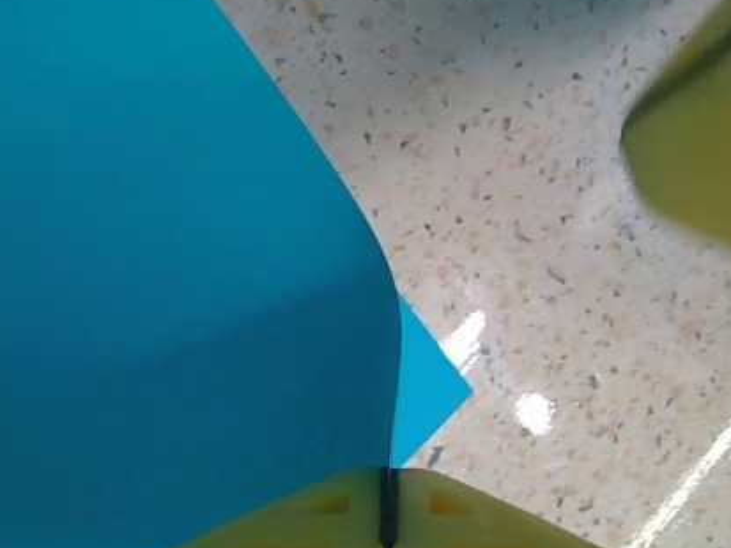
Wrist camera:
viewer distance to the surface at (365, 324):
155 millimetres.
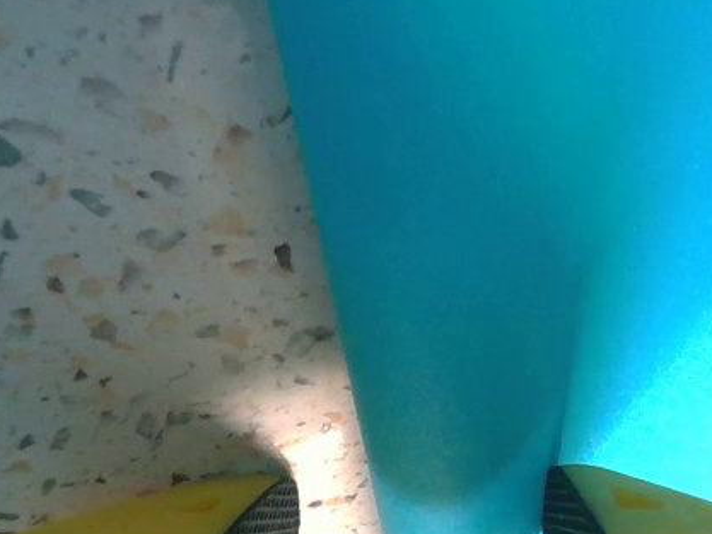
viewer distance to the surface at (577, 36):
69 millimetres.
